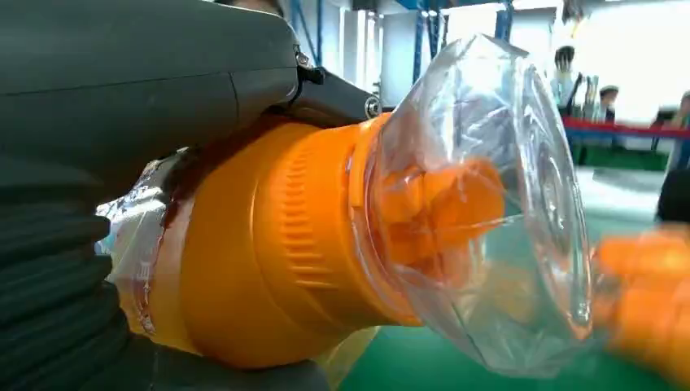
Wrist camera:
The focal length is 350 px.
What is the distance between the camera and the surface at x=617, y=370 (centimeters)? A rough figure will do. 23 cm
What is the distance between the camera and the surface at x=433, y=350 (centimeters)? A rough figure will do. 25 cm
What is the distance between the camera and the surface at x=355, y=360 (centimeters)? A rough figure will do. 24 cm
What is the distance between the camera and the surface at x=632, y=158 (centimeters)? A rough figure will do. 182 cm
Kindly provide the distance between the surface at x=433, y=350 and the surface at x=632, y=158. (in centimeters) A rough figure will do. 215 cm
I'm wondering how far the surface at x=617, y=370 is from the surface at x=355, y=360. (in centimeters) A rough figure will do. 17 cm
